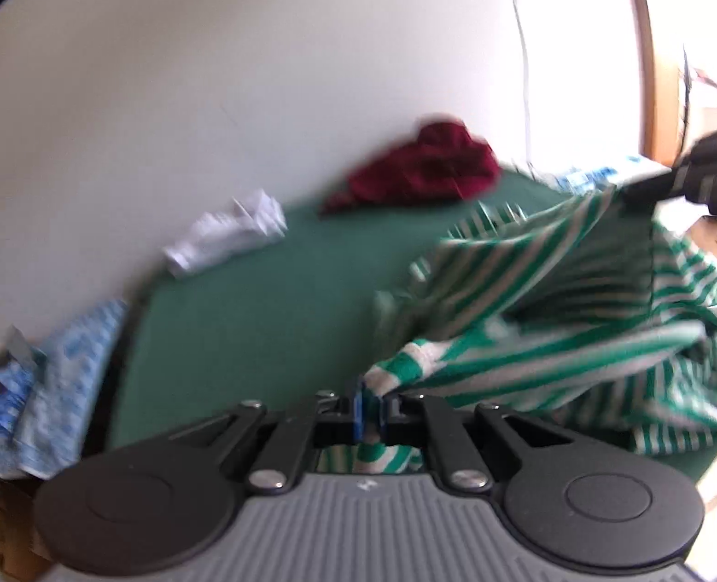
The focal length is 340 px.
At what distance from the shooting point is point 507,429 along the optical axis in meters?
0.08

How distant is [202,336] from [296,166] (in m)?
0.43

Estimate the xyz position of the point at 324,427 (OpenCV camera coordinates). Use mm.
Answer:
(-10, 40, 94)

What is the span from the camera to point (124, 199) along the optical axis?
0.61m

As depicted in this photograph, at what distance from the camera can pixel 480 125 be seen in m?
0.77

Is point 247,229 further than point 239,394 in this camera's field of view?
Yes

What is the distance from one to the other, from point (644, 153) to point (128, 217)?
69.42 inches

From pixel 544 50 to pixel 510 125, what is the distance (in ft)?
0.90

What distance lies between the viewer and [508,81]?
0.71 metres

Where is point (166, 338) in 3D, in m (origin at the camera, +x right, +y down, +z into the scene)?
(-0.311, 0.076, 0.489)

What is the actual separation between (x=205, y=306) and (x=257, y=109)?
409mm

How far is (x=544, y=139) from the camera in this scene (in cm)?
83.5

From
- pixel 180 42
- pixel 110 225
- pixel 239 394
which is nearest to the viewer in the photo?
pixel 239 394

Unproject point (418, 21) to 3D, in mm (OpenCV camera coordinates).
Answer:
(129, -605, 581)

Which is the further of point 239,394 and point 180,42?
point 180,42

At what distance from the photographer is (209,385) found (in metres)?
0.39

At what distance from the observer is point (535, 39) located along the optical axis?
653 millimetres

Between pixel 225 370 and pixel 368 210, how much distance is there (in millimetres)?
406

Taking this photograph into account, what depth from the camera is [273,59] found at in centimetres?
56.0

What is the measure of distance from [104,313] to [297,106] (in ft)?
2.10

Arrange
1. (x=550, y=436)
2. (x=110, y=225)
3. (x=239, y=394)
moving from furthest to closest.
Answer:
(x=110, y=225)
(x=239, y=394)
(x=550, y=436)

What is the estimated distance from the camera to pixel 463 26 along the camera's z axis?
60.5 centimetres
